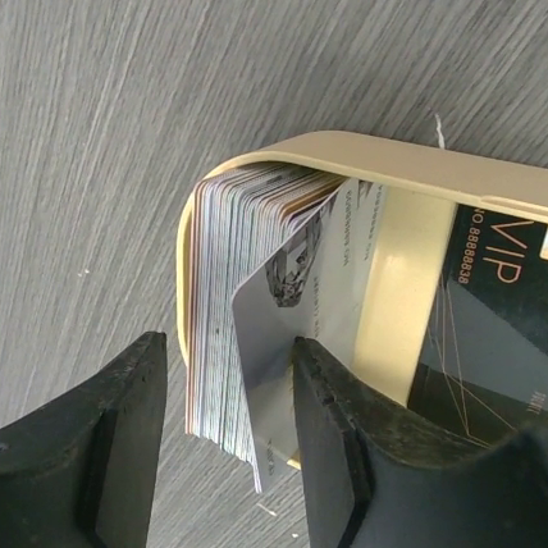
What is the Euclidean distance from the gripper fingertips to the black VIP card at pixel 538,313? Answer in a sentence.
From the end effector fingertips to the black VIP card at pixel 538,313 it is 3.6 inches.

